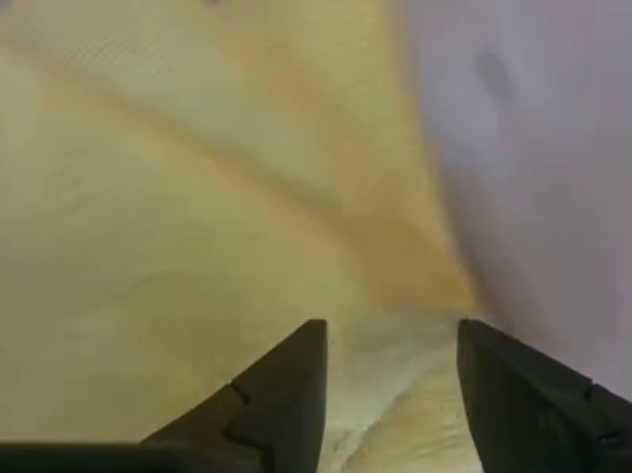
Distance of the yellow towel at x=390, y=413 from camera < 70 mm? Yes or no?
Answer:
no
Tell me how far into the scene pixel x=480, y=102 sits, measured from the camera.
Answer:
approx. 134 mm
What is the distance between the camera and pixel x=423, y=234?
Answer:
approx. 132 mm
